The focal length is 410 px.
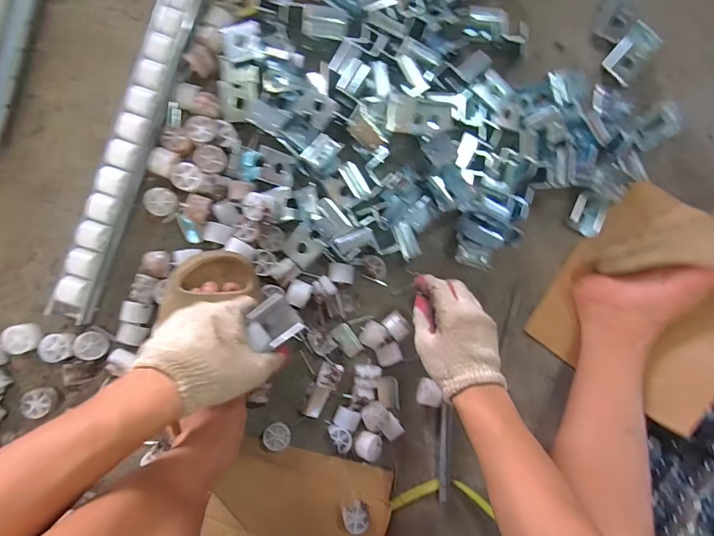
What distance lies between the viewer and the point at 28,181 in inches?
21.20

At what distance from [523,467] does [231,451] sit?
1.027 ft

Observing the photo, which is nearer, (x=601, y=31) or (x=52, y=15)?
(x=52, y=15)

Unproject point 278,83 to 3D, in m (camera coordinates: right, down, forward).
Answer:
(-0.104, -0.245, 0.562)

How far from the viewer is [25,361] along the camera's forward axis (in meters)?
0.528

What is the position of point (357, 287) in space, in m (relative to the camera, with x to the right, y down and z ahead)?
(0.002, 0.028, 0.579)

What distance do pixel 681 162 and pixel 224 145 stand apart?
0.726m

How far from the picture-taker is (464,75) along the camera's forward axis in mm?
589

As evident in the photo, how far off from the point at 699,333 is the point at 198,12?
0.777m

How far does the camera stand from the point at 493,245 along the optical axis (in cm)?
56.7

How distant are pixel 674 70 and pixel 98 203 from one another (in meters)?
0.853

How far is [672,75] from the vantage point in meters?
0.652

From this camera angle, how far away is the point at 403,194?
0.558 m

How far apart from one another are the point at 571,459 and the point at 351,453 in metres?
0.296

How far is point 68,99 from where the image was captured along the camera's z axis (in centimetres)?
54.7

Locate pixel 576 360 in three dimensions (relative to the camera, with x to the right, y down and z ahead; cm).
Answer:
(31.9, 13.5, 58.7)

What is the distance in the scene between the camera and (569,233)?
0.630 m

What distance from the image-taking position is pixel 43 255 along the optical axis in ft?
1.755

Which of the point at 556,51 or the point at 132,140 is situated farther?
the point at 556,51

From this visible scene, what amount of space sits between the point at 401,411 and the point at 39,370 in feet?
1.602

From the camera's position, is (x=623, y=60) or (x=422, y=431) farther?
(x=623, y=60)
